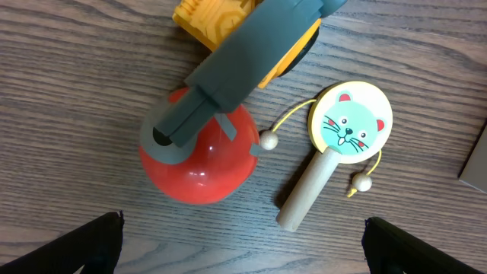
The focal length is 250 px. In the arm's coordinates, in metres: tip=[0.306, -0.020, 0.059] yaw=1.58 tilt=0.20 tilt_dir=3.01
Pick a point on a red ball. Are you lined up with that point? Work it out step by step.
Red ball: at (198, 181)
Spot straight below the gripper: (241, 162)
Gap right in the image ~ -0.018 m
Gap up in the image ~ 0.013 m (measured parallel to the ground, though from here the point appears below the landing spot)
Image right, in the arm's axes = (cos(yaw), sin(yaw)) = (cos(1.58), sin(1.58)) = (-0.009, 1.000)
Image up, in the arm's axes = (-sin(yaw), cos(yaw)) = (-1.000, -0.009)
Move = gap right * image right + gap up * image up = -0.018 * (-0.009, 1.000) + 0.013 * (-1.000, -0.009) = (-0.013, -0.018) m
Target = tip + move = (0.306, -0.020) + (-0.013, -0.018) = (0.293, -0.038) m
Length of the move = sqrt((-0.013)**2 + (-0.018)**2) = 0.022 m
Lined up (within 0.02 m)? 0.022 >= 0.02, so no
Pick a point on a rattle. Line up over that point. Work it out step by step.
Rattle: at (351, 113)
Spot straight below the gripper: (241, 162)
Gap right in the image ~ 0.065 m
Gap up in the image ~ 0.033 m
Image right, in the arm's axes = (cos(yaw), sin(yaw)) = (cos(1.58), sin(1.58)) = (-0.009, 1.000)
Image up, in the arm's axes = (-sin(yaw), cos(yaw)) = (-1.000, -0.009)
Move = gap right * image right + gap up * image up = 0.065 * (-0.009, 1.000) + 0.033 * (-1.000, -0.009) = (-0.034, 0.065) m
Target = tip + move = (0.306, -0.020) + (-0.034, 0.065) = (0.272, 0.045) m
Length of the move = sqrt((-0.034)**2 + 0.065**2) = 0.073 m
Already lined up (within 0.02 m)? 0.073 >= 0.02, so no
